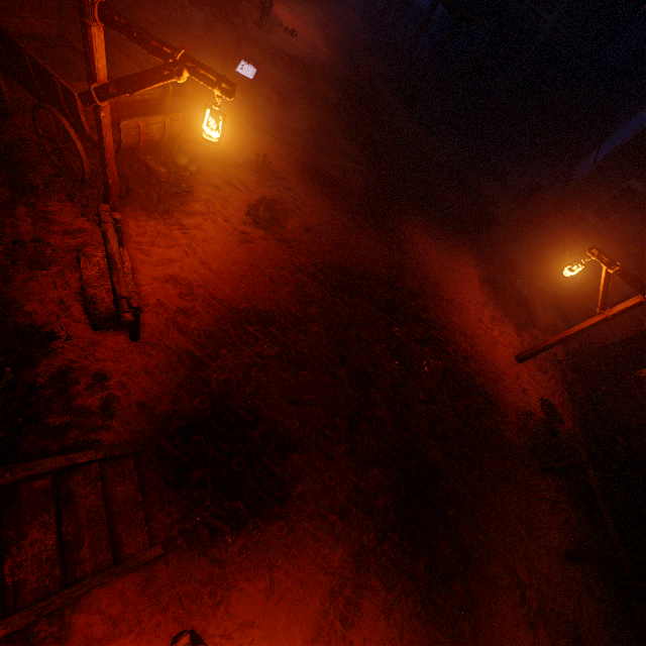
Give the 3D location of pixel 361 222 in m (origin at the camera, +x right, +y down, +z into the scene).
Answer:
(1.06, -2.74, 8.82)

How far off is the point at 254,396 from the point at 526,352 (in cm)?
711

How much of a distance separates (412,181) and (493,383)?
25.1ft

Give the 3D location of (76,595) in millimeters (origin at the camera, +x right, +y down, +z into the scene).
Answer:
(-2162, 2383, 2830)

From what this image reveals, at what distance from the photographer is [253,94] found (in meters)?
9.88

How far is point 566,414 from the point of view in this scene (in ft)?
27.1

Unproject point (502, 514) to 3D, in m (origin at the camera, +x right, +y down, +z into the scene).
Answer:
(3.25, 3.47, 5.87)

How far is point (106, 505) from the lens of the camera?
3541mm

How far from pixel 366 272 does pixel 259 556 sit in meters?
5.92

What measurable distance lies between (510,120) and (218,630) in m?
22.1

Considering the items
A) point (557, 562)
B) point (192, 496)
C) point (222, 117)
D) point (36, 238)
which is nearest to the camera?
point (222, 117)

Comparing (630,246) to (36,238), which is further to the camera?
(630,246)

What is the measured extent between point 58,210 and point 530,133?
1872 cm

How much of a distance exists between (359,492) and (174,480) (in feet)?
8.79

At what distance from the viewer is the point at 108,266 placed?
4219 mm

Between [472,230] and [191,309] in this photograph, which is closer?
[191,309]

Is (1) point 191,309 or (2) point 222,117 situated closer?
(2) point 222,117

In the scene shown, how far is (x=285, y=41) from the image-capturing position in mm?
13211

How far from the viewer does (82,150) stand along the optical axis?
500cm

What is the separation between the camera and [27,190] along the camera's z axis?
519 centimetres

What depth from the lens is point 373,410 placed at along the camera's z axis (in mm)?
5855

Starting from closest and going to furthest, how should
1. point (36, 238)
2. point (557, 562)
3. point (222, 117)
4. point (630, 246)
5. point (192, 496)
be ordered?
point (222, 117)
point (192, 496)
point (36, 238)
point (557, 562)
point (630, 246)

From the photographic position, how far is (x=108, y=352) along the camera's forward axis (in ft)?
14.6
